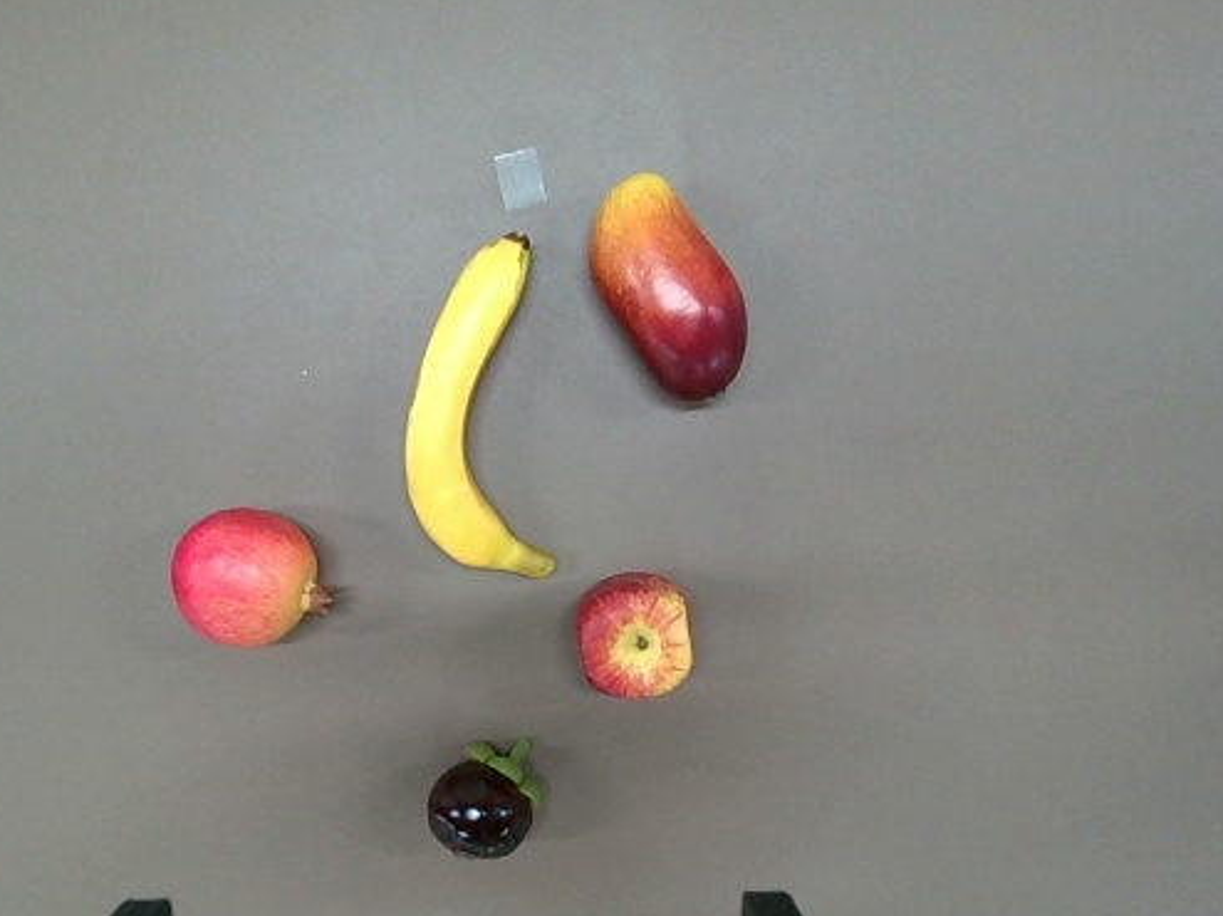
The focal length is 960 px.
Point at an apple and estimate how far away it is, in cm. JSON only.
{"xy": [635, 644], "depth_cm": 51.3}
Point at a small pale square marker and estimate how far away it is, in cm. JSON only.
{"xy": [521, 174], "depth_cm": 52.9}
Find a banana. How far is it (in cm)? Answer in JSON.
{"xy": [454, 508], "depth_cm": 53.1}
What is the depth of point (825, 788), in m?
0.590
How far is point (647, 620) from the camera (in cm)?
51.2
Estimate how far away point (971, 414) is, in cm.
54.7
